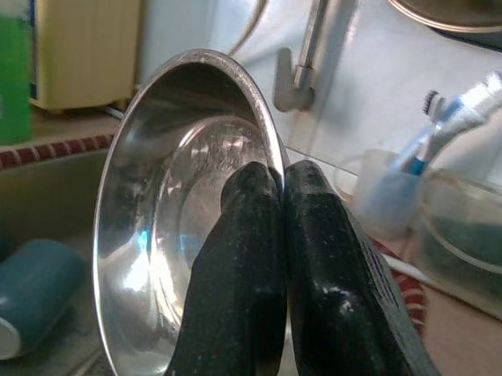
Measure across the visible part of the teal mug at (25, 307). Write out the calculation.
Actual size: about 11.2 cm
Opposite edges: (25, 243), (25, 353)
Size in pixels = 353 - 243 = 110 px
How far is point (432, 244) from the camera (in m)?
0.315
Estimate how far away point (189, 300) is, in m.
0.060
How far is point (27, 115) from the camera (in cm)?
40.3
